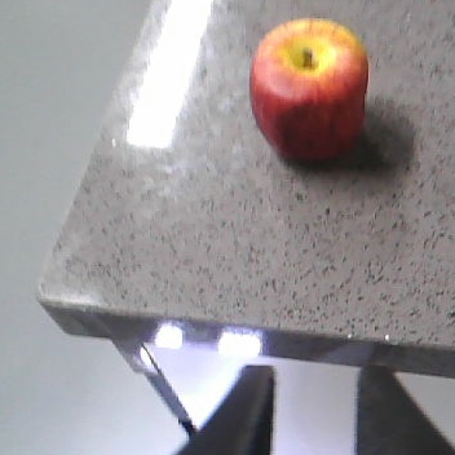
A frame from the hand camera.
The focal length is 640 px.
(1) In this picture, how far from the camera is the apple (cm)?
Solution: 32 cm.
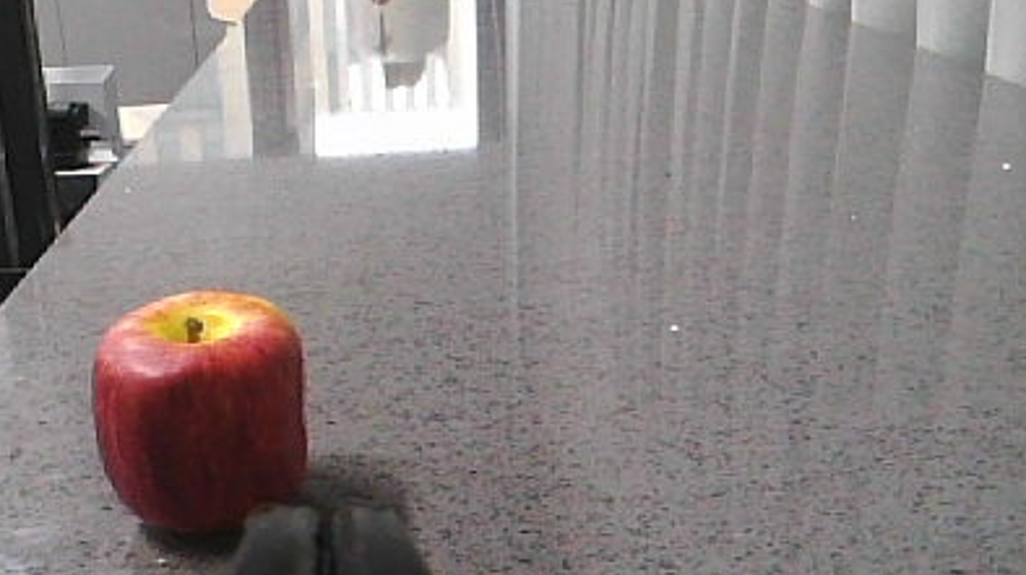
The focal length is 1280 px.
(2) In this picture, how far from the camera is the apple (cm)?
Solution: 37 cm.
